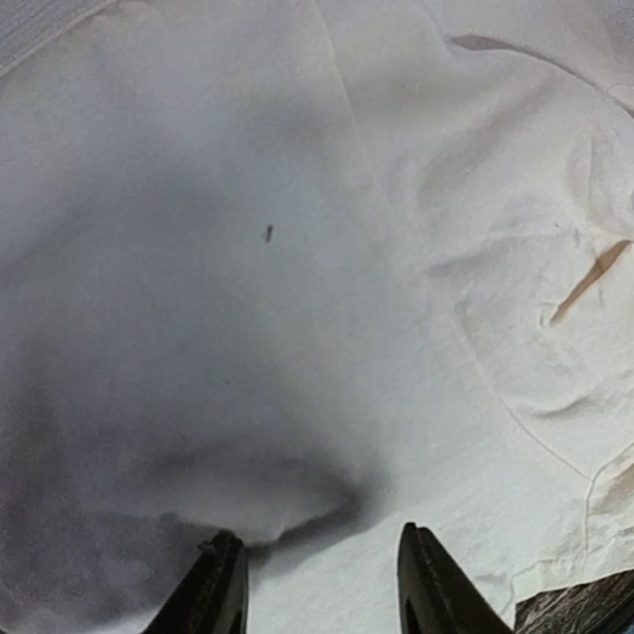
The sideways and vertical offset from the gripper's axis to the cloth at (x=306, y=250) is 3 mm to the left and 59 mm up.
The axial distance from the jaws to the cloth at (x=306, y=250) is 17 mm.
